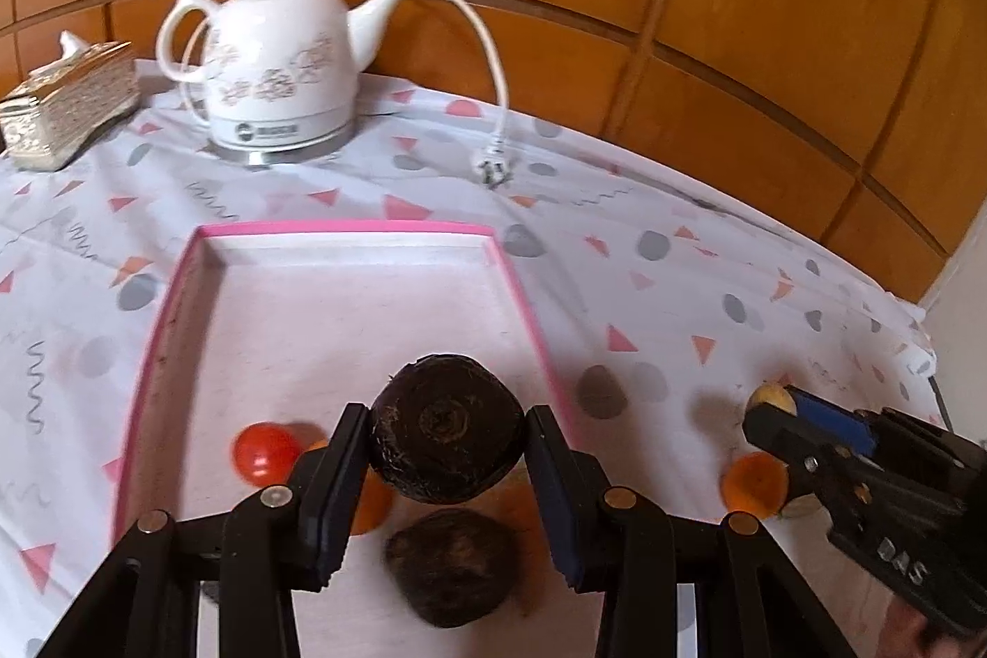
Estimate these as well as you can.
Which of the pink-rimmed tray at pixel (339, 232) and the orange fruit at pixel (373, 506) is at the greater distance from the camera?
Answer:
The pink-rimmed tray
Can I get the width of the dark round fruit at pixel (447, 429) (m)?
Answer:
~0.040 metres
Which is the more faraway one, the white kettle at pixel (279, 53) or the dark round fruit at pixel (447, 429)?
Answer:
The white kettle
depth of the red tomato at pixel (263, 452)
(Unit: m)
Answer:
~0.149 metres
